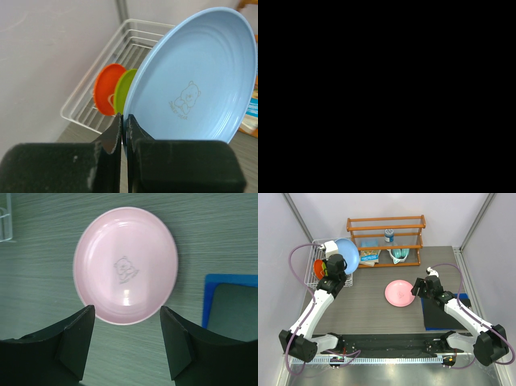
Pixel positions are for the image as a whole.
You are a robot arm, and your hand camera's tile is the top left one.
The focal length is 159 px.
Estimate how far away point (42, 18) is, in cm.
33.4
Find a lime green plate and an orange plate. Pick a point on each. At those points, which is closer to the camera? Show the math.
Lime green plate: pixel (123, 90), depth ~ 39.3 cm
Orange plate: pixel (105, 94), depth ~ 43.4 cm
Comparison: 39.3 < 43.4
Closer: lime green plate
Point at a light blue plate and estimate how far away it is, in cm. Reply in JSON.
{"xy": [197, 80], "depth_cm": 19.0}
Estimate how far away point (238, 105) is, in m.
0.221
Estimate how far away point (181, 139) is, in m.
0.207
